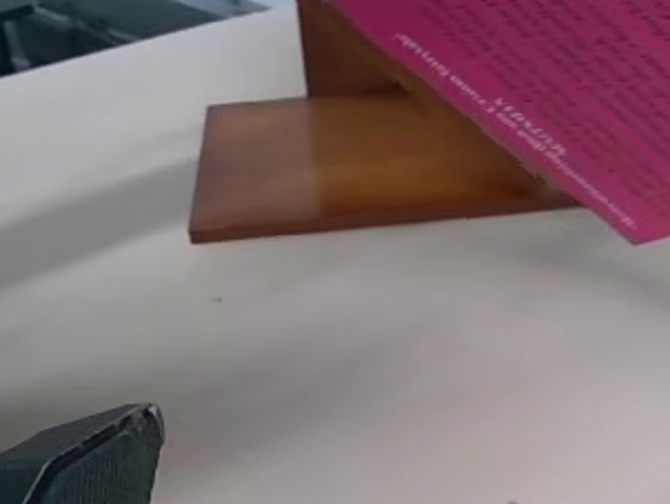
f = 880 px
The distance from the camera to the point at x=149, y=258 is 0.458 m.
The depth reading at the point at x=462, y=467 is 0.311 m.
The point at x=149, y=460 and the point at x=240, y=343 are 0.293 m apart.
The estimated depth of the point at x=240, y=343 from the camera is 0.389 m.
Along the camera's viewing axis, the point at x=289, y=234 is 0.464 m out.
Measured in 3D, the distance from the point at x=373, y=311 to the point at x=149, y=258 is 0.129 m.
